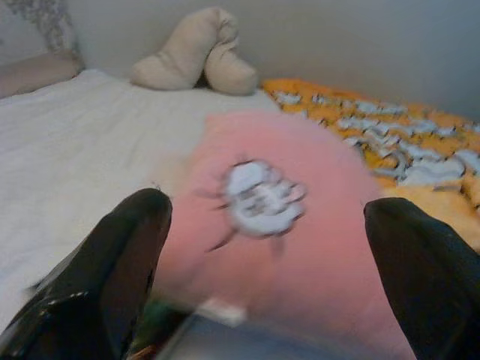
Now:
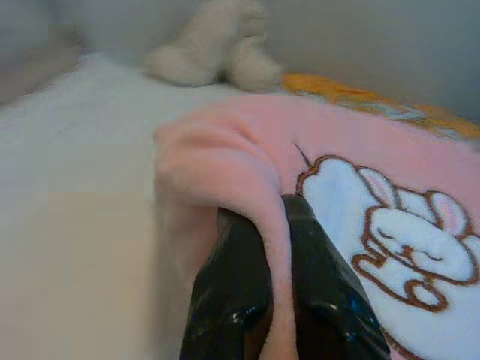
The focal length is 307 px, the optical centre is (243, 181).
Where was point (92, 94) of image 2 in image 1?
[81, 98]
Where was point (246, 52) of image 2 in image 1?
[220, 58]
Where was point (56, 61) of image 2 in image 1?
[57, 74]
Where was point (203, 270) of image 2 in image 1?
on the gripper
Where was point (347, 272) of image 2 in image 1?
on the gripper
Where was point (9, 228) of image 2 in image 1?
out of view
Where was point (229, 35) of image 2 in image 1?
[204, 44]
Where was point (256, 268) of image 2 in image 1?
on the gripper
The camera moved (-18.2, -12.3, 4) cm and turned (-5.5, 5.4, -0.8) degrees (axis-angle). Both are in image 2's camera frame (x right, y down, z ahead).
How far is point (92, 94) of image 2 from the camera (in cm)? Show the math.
In image 1: (81, 98)
Lens distortion: small
Without the rotation = (81, 98) rotated by (5.5, -5.4, 0.8) degrees = (37, 57)
Parallax in x = 37 − 92 = -55 px
Pixels from centre = 37 − 243 = -206 px
Depth = (focal length × move right − pixels from centre × move ahead) / parallax = (307 × (-18.2) − (-206) × 4) / (-55) = (-5587.4 − (-824)) / (-55) = -4763.4 / (-55) = 86.6 cm
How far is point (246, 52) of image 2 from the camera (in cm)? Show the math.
In image 1: (220, 58)
Lens distortion: small
Without the rotation = (220, 58) rotated by (5.5, -5.4, 0.8) degrees = (191, 20)
Parallax in x = 191 − 246 = -55 px
Pixels from centre = 191 − 243 = -52 px
Depth = (focal length × move right − pixels from centre × move ahead) / parallax = (307 × (-18.2) − (-52) × 4) / (-55) = (-5587.4 − (-208)) / (-55) = -5379.4 / (-55) = 97.8 cm
